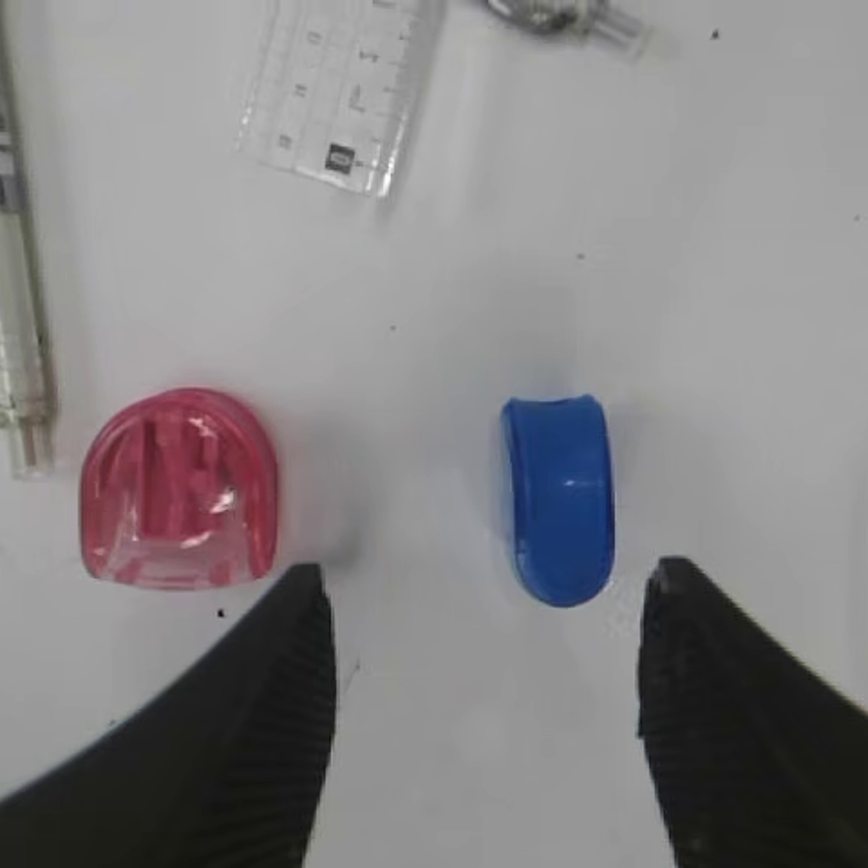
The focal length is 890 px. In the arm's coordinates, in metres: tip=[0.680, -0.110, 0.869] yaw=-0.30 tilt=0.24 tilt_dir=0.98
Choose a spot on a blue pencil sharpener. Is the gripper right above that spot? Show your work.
Blue pencil sharpener: at (559, 498)
Where the gripper would land: (452, 447)
Offset right in the image ≈ 0.018 m
Offset up in the image ≈ -0.001 m
Image right, in the arm's axes = (cos(yaw), sin(yaw)) = (cos(-0.30), sin(-0.30)) = (0.955, -0.296)
Image up, in the arm's axes = (-sin(yaw), cos(yaw)) = (0.296, 0.955)
Move = offset right × image right + offset up × image up = 0.018 × (0.955, -0.296) + (-0.001) × (0.296, 0.955) = (0.017, -0.006) m
Target = tip + move = (0.680, -0.110) + (0.017, -0.006) = (0.697, -0.116) m
Distance to move = √(0.017² + (-0.006)²) = 0.018 m
Lined up (within 0.02 m)? 0.018 < 0.02, so yes
